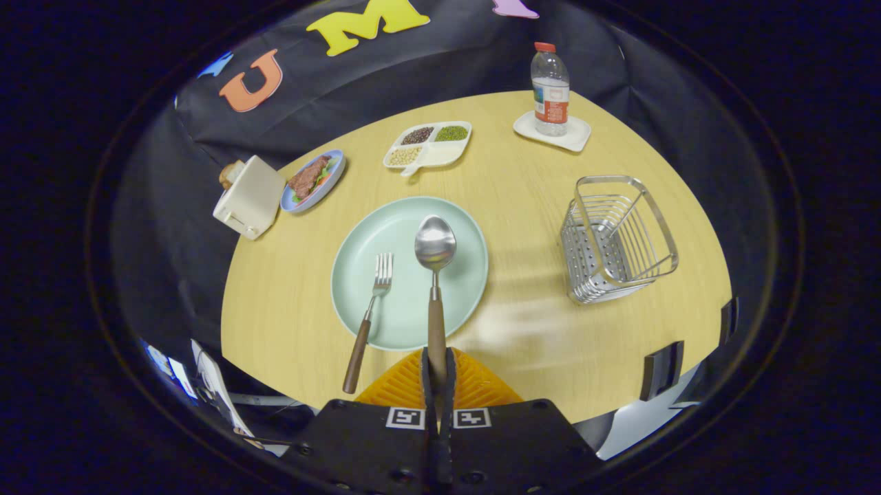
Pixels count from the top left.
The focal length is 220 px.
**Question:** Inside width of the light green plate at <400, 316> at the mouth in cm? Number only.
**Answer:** 19.7

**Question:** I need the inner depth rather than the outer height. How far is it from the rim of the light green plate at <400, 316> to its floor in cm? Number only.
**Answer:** 2.2

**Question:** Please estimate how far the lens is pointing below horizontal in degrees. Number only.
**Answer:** 59

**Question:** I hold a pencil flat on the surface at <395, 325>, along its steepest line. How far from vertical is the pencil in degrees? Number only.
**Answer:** 77

